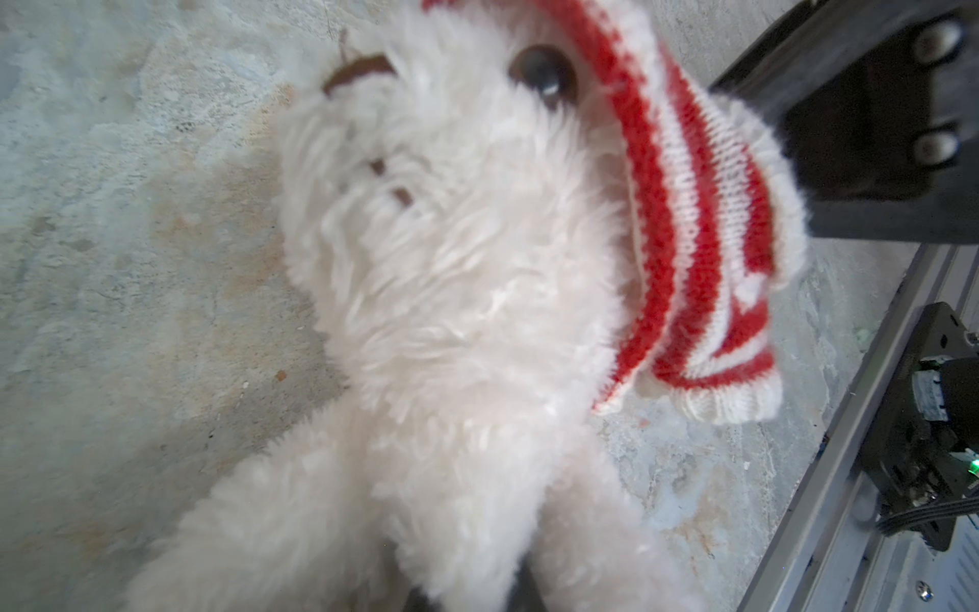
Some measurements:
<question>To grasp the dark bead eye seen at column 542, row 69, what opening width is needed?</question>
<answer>~1.4 centimetres.</answer>
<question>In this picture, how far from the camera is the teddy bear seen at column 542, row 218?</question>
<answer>~6.6 centimetres.</answer>
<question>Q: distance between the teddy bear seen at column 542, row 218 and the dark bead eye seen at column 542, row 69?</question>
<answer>~2.8 centimetres.</answer>
